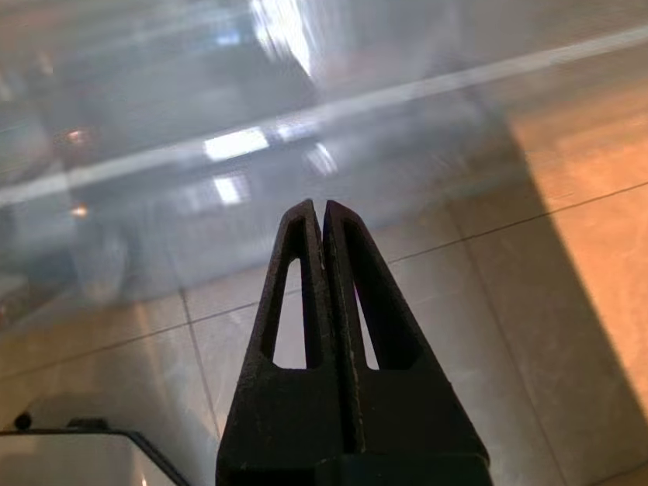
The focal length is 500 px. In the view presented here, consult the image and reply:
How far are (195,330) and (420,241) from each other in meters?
0.497

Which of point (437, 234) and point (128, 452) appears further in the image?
point (437, 234)

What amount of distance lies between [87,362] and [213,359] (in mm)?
256

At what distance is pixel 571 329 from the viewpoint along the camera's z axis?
1.049 metres

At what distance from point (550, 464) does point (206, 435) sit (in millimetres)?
656

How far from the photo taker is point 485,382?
1.009 metres

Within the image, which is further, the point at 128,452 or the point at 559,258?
the point at 559,258

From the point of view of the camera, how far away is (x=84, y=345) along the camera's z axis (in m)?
0.969

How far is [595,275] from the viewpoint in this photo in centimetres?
107.9

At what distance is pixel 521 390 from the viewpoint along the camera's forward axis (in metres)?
1.011

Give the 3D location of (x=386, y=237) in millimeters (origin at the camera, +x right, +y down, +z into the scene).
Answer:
(127, -11, 1056)

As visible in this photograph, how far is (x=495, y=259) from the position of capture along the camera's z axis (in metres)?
1.071

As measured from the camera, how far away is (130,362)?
3.184 ft

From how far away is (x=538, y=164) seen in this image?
112.7 centimetres

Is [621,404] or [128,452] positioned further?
[621,404]

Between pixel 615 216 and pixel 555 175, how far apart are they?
0.492 ft

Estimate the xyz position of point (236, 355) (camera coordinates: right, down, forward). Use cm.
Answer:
(-17.5, 22.3, 97.9)

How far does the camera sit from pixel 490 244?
1.077m

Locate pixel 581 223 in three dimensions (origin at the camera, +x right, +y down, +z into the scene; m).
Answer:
(0.541, -0.042, 1.105)

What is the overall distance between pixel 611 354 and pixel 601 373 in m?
0.047

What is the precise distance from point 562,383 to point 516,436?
14.0 cm
